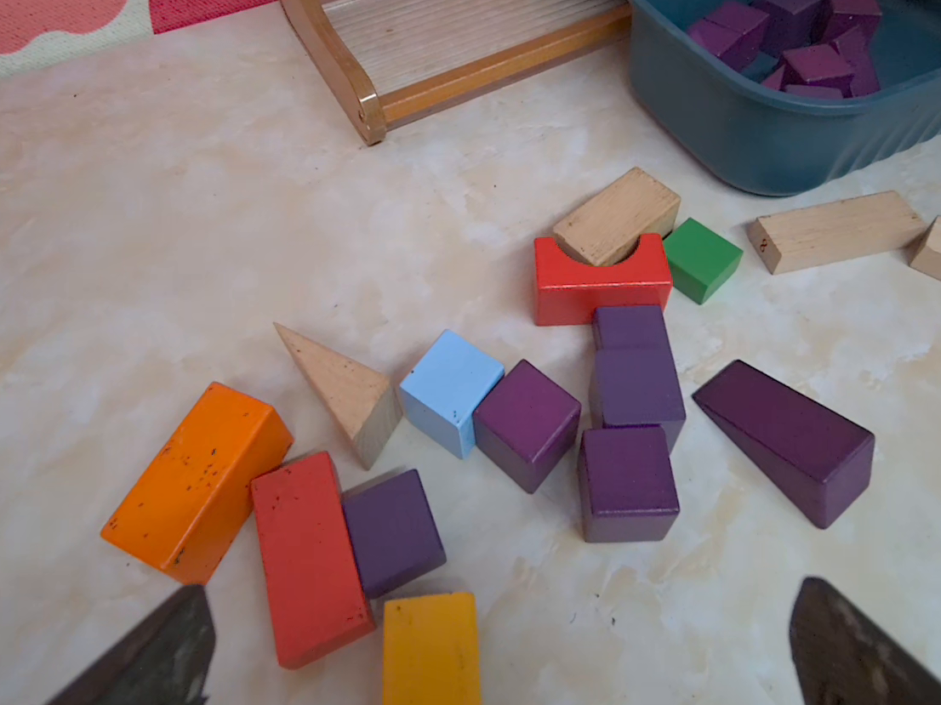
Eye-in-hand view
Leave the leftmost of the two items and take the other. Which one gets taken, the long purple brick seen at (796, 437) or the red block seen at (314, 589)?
The long purple brick
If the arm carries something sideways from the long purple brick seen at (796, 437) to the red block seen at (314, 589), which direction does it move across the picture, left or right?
Left
